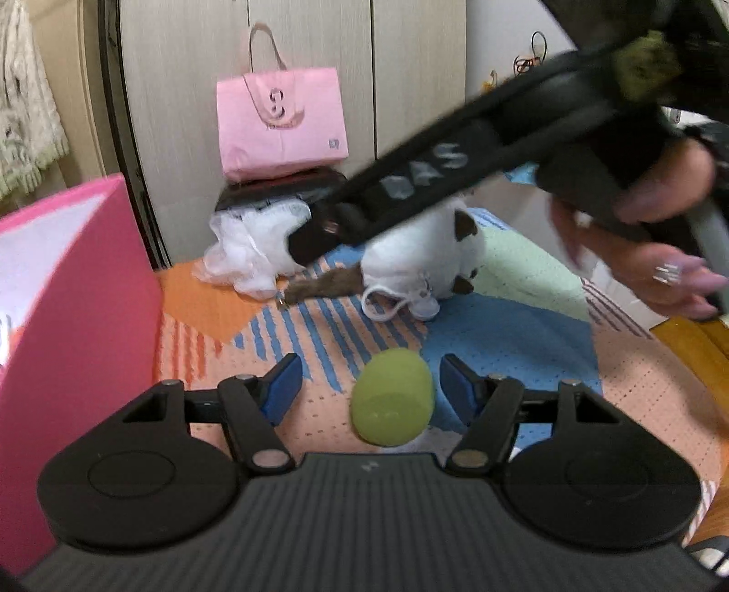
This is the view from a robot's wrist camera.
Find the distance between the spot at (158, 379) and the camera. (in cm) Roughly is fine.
Roughly 18 cm.

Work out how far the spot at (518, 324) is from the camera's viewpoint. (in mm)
Roughly 222 mm.

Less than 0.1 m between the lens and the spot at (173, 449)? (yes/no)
Yes.

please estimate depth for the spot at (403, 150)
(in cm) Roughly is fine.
Roughly 8 cm.

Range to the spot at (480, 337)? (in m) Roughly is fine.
Roughly 0.21 m.

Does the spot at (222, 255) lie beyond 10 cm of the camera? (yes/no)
Yes.

